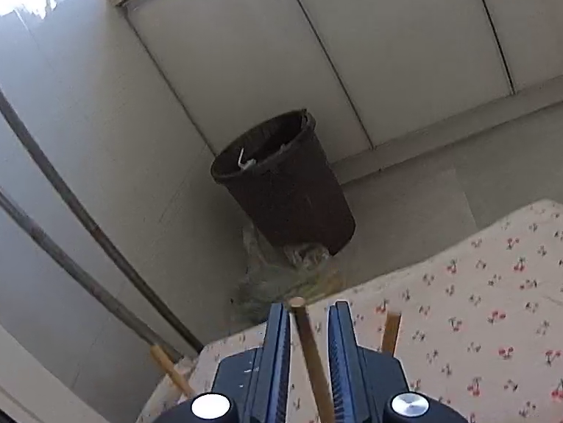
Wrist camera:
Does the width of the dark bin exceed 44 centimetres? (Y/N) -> N.
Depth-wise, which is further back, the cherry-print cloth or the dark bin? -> the dark bin
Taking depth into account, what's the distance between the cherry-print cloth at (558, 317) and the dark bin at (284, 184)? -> Around 66.3 centimetres, point to point.
